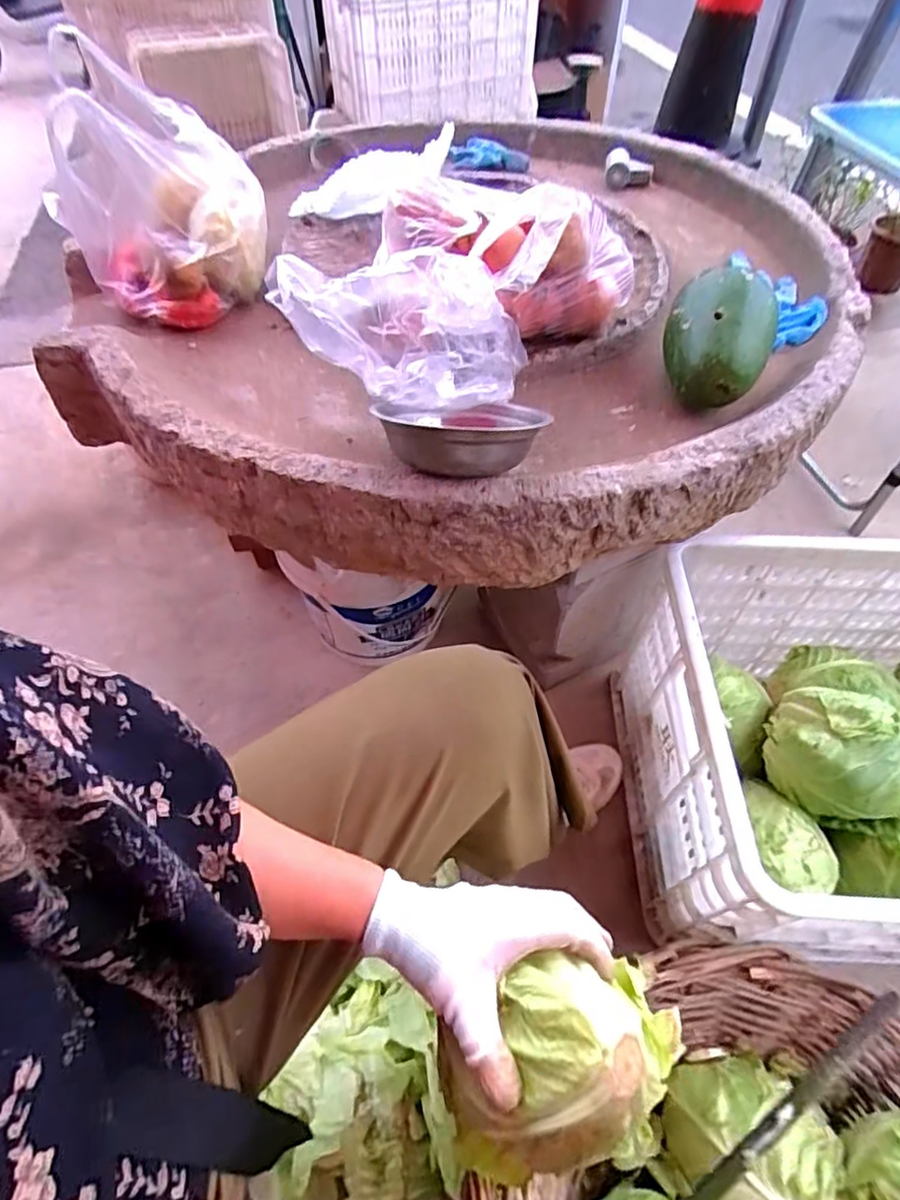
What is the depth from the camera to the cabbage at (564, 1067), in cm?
35.2
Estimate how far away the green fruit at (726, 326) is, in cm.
65.6
